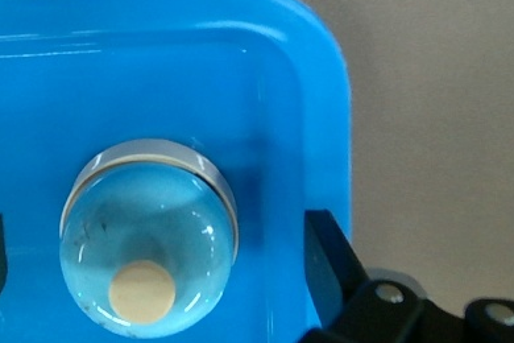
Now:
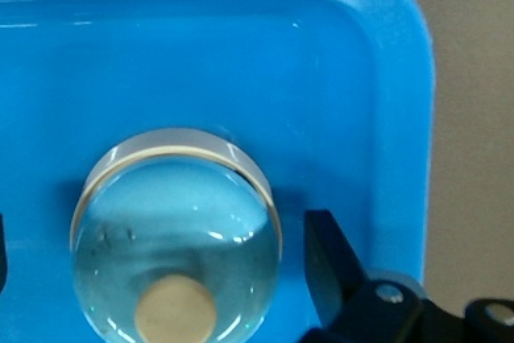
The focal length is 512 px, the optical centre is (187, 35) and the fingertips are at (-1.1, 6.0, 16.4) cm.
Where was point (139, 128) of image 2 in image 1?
[117, 139]
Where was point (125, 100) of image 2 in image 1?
[105, 116]
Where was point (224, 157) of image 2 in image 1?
[185, 162]
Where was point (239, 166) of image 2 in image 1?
[198, 170]
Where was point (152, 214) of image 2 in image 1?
[124, 211]
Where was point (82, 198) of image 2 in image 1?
[69, 199]
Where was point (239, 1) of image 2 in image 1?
[196, 33]
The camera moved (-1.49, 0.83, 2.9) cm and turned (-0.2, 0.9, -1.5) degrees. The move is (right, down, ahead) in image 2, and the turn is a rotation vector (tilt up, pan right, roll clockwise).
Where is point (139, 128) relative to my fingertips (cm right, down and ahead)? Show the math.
Match in image 1: (117, 139)
Lens distortion: small
Corrected for the turn = (117, 139) rotated by (0.2, -0.9, 1.5) degrees = (106, 135)
Shift in x = 106 - 139 = -33 px
Pixels from centre = 106 - 187 = -81 px
Depth = (focal length * move right - pixels from centre * move ahead) / shift = (512 * (-1.49) - (-81) * 2.9) / (-33) = (-762.88 - (-234.9)) / (-33) = -527.98 / (-33) = 16.0 cm
Right of the camera = (x - centre x) * depth / focal length = (139 - 187) * 16.0 / 512 = -1.5 cm
Down from the camera = (y - centre y) * depth / focal length = (128 - 35) * 16.0 / 512 = 2.9 cm
From the fingertips = (right, down, depth) - fingertips = (-1.5, 2.9, 16.0) - (-1.1, 6.0, 16.4) = (-0.4, -3.1, -0.4) cm
Between the fingers? no
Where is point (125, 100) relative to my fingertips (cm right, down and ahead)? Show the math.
Match in image 1: (105, 116)
Lens distortion: small
Corrected for the turn = (105, 116) rotated by (0.2, -0.9, 1.5) degrees = (95, 112)
Shift in x = 95 - 125 = -30 px
Pixels from centre = 95 - 187 = -92 px
Depth = (focal length * move right - pixels from centre * move ahead) / shift = (512 * (-1.49) - (-92) * 2.9) / (-30) = (-762.88 - (-266.8)) / (-30) = -496.08 / (-30) = 16.5 cm
Right of the camera = (x - centre x) * depth / focal length = (125 - 187) * 16.5 / 512 = -2.0 cm
Down from the camera = (y - centre y) * depth / focal length = (100 - 35) * 16.5 / 512 = 2.1 cm
From the fingertips = (right, down, depth) - fingertips = (-2.0, 2.1, 16.5) - (-1.1, 6.0, 16.4) = (-0.9, -3.9, 0.1) cm
Between the fingers? no
